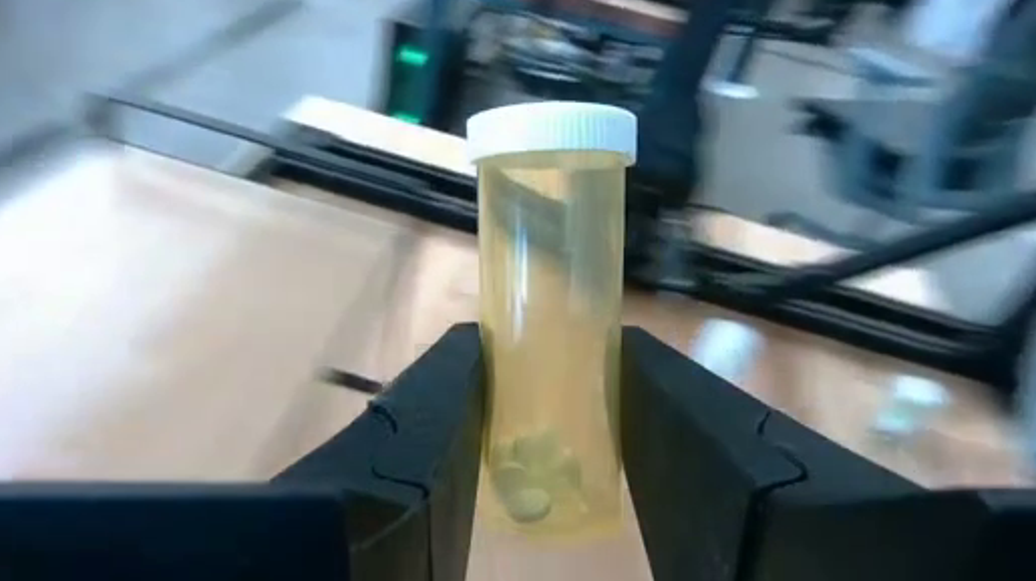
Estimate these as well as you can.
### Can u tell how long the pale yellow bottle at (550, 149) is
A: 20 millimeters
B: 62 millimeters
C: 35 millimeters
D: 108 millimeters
B

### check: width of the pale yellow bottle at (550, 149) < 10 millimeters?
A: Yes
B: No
B

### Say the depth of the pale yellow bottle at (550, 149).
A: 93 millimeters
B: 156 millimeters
A

